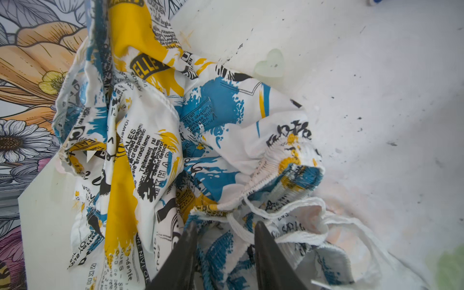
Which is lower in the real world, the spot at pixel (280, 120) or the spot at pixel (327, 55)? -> spot at pixel (327, 55)
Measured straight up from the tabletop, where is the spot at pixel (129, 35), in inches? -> 3.8
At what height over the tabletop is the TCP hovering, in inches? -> 3.5
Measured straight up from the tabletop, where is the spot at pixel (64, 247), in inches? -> 0.0
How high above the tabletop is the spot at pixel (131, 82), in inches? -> 3.0
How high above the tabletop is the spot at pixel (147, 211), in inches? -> 2.5
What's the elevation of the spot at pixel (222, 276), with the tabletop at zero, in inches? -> 2.7
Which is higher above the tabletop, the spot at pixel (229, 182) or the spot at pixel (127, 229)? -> spot at pixel (127, 229)
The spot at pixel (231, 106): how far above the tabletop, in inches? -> 0.8
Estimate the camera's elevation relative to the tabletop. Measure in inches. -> 7.1
